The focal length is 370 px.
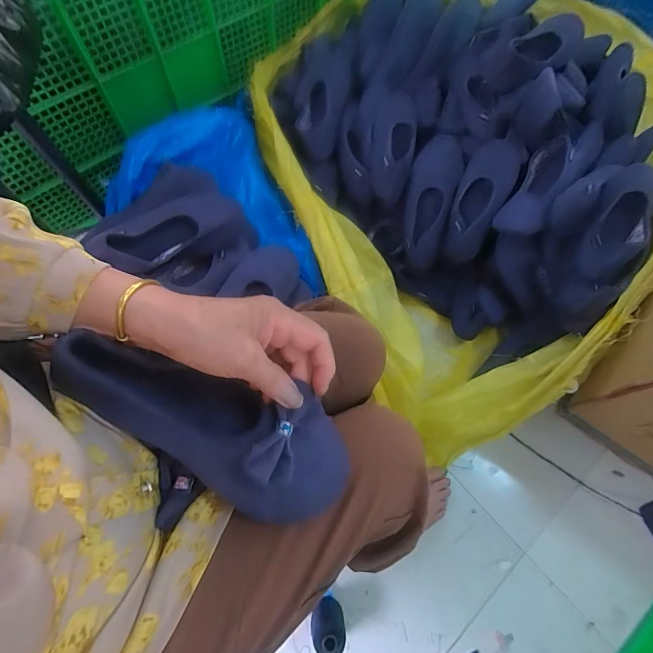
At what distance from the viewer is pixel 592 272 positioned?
2.235 feet

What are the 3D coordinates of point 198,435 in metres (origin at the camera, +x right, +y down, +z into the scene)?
(-0.098, 0.083, 0.281)

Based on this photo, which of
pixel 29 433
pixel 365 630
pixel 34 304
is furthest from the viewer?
pixel 365 630

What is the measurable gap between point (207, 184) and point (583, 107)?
895mm

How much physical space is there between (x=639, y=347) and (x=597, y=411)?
15.6 centimetres

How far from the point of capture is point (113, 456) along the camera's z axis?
285 millimetres

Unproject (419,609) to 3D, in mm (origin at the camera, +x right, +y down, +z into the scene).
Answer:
(173, 524, 684)

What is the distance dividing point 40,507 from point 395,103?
908 mm

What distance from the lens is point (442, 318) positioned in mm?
895

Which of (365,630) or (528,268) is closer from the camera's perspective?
(365,630)

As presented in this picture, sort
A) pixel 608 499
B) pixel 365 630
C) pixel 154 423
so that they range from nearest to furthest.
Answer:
pixel 154 423
pixel 365 630
pixel 608 499

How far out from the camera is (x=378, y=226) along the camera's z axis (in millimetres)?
868

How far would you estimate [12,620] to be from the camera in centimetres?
14.9

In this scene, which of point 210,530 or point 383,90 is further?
point 383,90

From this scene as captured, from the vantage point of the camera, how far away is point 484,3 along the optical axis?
1.05 meters

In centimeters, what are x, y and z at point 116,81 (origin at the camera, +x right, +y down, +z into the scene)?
(-44.2, -51.6, 77.8)

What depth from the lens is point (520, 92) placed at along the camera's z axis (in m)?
0.79

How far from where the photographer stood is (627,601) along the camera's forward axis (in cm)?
67.1

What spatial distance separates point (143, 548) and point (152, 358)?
0.14 meters

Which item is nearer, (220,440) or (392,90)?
(220,440)

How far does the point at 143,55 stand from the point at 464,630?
1.29 m

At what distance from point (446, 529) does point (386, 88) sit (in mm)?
934

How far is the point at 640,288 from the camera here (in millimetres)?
681
